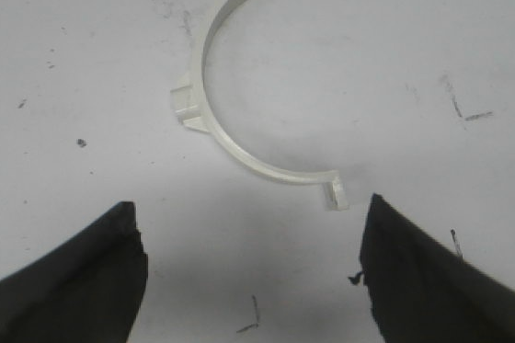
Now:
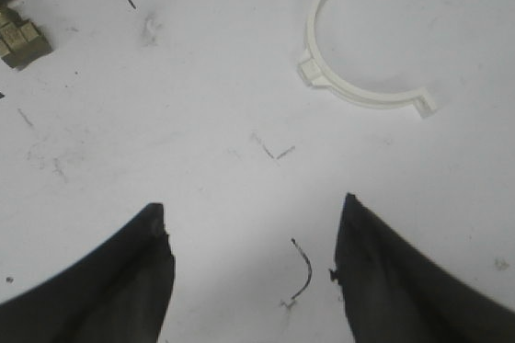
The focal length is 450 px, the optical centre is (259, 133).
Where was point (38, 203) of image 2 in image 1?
[148, 58]
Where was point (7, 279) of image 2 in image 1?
[81, 138]
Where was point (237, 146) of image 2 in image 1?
[421, 85]
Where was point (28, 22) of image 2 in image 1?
out of view
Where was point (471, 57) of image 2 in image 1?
out of view
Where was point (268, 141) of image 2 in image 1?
[462, 93]
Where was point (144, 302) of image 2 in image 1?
on the gripper
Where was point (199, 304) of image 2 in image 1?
[311, 262]
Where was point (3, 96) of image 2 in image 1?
out of view
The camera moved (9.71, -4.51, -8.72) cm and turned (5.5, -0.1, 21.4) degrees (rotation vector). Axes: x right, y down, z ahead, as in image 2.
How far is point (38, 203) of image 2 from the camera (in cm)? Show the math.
Match in image 1: (148, 58)
Lens distortion: small
Without the rotation = (148, 58) rotated by (-5.5, 0.1, -21.4) degrees = (138, 146)
Parallax in x = 138 − 38 = 100 px
Pixels from centre = 138 − 259 = -121 px
Depth = (focal length × move right − pixels from centre × move ahead) / parallax = (450 × 9.71 − (-121) × (-8.72)) / 100 = (4369.5 − 1055.12) / 100 = 3314.38 / 100 = 33.1 cm
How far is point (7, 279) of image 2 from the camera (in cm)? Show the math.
Match in image 1: (81, 138)
Lens distortion: small
Without the rotation = (81, 138) rotated by (-5.5, 0.1, -21.4) degrees = (102, 246)
Parallax in x = 102 − 7 = 95 px
Pixels from centre = 102 − 259 = -157 px
Depth = (focal length × move right − pixels from centre × move ahead) / parallax = (450 × 9.71 − (-157) × (-8.72)) / 95 = (4369.5 − 1369.04) / 95 = 3000.46 / 95 = 31.6 cm
